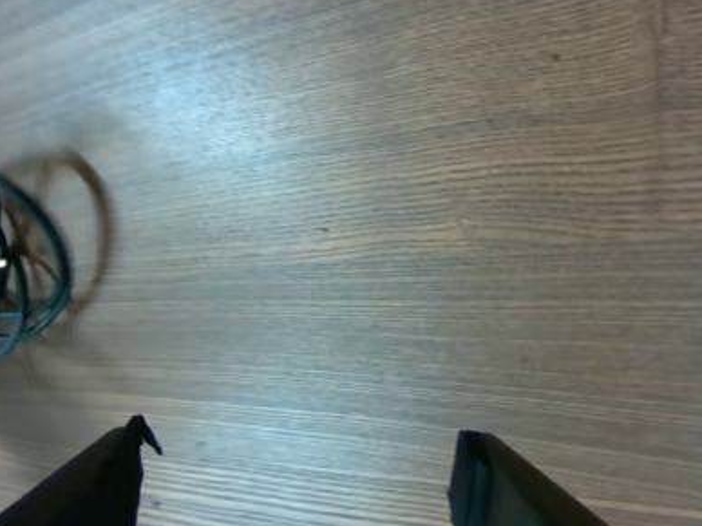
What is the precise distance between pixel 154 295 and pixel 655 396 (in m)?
0.257

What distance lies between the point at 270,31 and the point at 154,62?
0.230 ft

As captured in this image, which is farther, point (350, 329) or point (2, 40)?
point (2, 40)

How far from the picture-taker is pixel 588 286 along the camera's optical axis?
0.802 feet

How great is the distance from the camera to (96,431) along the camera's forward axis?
15.64 inches

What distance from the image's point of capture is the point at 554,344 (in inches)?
10.11

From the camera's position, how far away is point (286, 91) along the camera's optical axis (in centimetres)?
26.9

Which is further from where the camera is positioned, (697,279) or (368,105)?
(368,105)

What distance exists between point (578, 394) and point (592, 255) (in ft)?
0.205

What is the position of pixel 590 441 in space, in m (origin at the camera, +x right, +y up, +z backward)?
(0.103, -0.077, -0.264)

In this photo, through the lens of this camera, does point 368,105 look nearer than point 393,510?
Yes

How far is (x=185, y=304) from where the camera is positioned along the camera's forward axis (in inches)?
13.06

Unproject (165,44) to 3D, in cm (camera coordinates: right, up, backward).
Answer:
(-9.4, 11.1, -28.6)

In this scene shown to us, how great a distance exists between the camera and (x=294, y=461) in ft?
1.096

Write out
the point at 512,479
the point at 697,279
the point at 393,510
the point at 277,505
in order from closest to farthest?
1. the point at 512,479
2. the point at 697,279
3. the point at 393,510
4. the point at 277,505

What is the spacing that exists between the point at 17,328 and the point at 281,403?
0.673ft

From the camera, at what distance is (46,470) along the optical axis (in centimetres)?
43.7

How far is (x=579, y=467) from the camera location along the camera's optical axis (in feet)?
0.884

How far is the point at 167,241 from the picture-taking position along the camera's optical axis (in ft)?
1.059

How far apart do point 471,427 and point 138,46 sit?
0.829 ft

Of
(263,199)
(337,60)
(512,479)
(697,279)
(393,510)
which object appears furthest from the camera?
(393,510)

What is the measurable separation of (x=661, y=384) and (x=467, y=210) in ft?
0.338

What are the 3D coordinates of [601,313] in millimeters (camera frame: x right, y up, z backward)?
(101, -20, -246)
